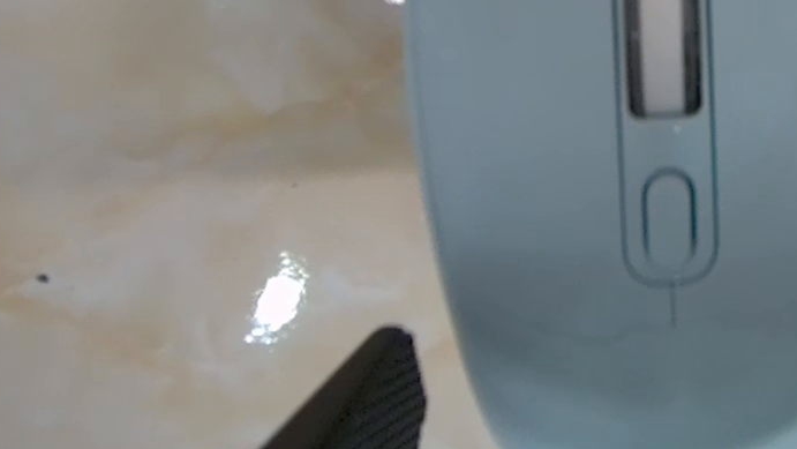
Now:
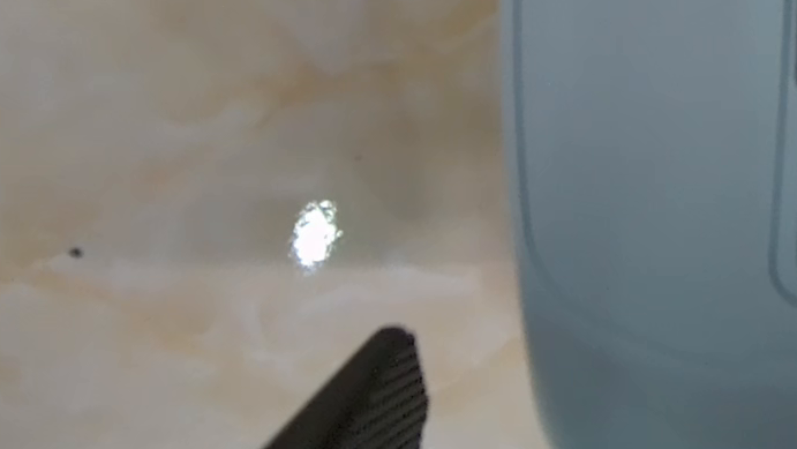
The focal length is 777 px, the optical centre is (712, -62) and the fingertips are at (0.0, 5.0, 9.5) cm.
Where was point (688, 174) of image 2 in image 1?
[542, 176]
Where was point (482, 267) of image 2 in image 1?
[408, 276]
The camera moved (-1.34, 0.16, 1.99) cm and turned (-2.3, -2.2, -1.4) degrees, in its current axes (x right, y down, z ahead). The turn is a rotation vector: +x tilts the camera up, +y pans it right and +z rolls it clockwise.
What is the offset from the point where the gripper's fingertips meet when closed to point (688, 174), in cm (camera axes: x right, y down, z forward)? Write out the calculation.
Same point in image 1: (542, 176)
Lens distortion: small
With the camera's turn undone = (542, 176) rotated by (2.3, 2.2, 1.4) degrees = (569, 137)
Disparity in x = 569 - 688 = -119 px
Pixels from centre = 569 - 712 = -143 px
Depth = (focal length · move right - pixels from centre · move ahead) / disparity = (777 · (-1.34) - (-143) · 1.99) / (-119) = (-1041.18 - (-284.57)) / (-119) = -756.61 / (-119) = 6.4 cm
Right of the camera = (x - centre x) · depth / focal length = (688 - 712) · 6.4 / 777 = -0.2 cm
Down from the camera = (y - centre y) · depth / focal length = (174 - (-62)) · 6.4 / 777 = 1.9 cm
Offset = (right, down, depth) - fingertips = (-0.2, 1.9, 6.4) - (0.0, 5.0, 9.5) = (-0.2, -3.1, -3.1) cm
If I closed now, would that point be between the fingertips? no
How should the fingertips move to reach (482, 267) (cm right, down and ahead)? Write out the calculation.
Same point in image 1: (408, 276)
Lens distortion: small
With the camera's turn undone = (408, 276) rotated by (2.3, 2.2, 1.4) degrees = (439, 228)
Disparity in x = 439 - 482 = -43 px
Pixels from centre = 439 - 712 = -273 px
Depth = (focal length · move right - pixels from centre · move ahead) / disparity = (777 · (-1.34) - (-273) · 1.99) / (-43) = (-1041.18 - (-543.27)) / (-43) = -497.91 / (-43) = 11.6 cm
Right of the camera ≈ -3.4 cm
Down from the camera ≈ 4.6 cm
Offset = (right, down, depth) - fingertips = (-3.4, 4.6, 11.6) - (0.0, 5.0, 9.5) = (-3.4, -0.4, 2.1) cm
If I closed now, would that point be between the fingertips? no
